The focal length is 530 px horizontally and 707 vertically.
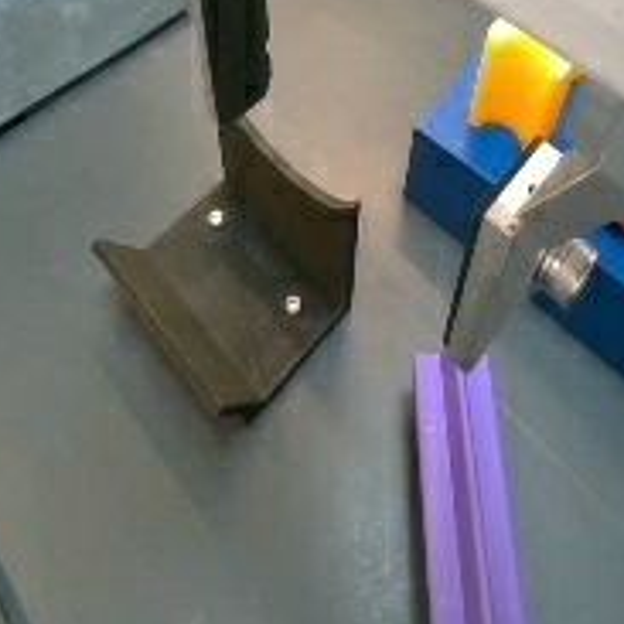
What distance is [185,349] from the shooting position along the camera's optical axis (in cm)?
29.3

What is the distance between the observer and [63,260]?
0.361 m

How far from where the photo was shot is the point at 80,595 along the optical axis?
27.0cm

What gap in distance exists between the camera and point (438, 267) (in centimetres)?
35.9

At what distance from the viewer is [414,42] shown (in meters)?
0.465

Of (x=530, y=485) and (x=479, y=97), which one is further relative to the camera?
(x=479, y=97)

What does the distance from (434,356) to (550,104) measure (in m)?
0.130

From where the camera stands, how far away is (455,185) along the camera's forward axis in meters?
0.346

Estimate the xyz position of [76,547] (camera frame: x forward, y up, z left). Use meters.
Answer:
(0.280, -0.093, 0.123)

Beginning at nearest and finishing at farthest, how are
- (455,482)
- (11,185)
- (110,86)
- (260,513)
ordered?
1. (455,482)
2. (260,513)
3. (11,185)
4. (110,86)

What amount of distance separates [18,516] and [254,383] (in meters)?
0.137

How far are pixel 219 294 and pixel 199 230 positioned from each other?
4.5 cm

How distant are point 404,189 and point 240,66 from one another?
9.29 inches

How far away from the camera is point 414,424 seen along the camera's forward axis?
0.310 meters

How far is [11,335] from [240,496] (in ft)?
0.554

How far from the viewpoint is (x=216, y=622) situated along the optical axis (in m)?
0.265

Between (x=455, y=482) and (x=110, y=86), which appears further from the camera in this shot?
(x=110, y=86)

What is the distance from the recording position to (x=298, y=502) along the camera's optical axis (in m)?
0.290

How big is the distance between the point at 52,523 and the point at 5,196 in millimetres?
198

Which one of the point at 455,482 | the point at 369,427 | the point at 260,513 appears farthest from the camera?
the point at 369,427

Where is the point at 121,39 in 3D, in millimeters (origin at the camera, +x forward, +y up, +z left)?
(447, 173, 161)

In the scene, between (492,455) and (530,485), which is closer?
(492,455)

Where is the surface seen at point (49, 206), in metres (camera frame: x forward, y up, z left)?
(0.382, 0.057, 0.188)
